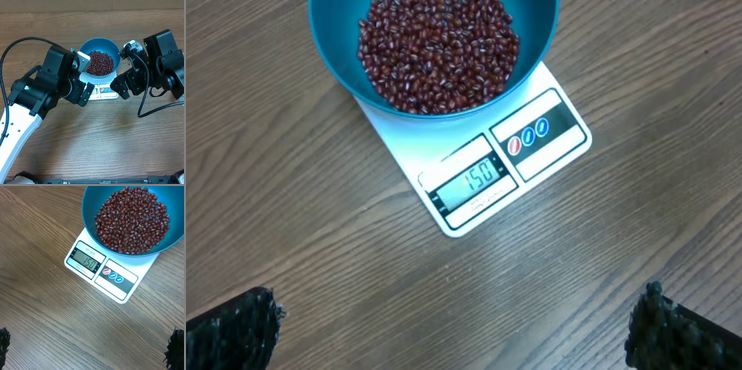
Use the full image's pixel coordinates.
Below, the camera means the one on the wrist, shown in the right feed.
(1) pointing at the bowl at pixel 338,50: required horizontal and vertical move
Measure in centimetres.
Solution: left 8.9 cm; up 3.6 cm
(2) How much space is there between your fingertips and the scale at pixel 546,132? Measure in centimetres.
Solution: 24.7 cm
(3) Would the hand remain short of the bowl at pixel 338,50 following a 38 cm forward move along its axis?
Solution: nope
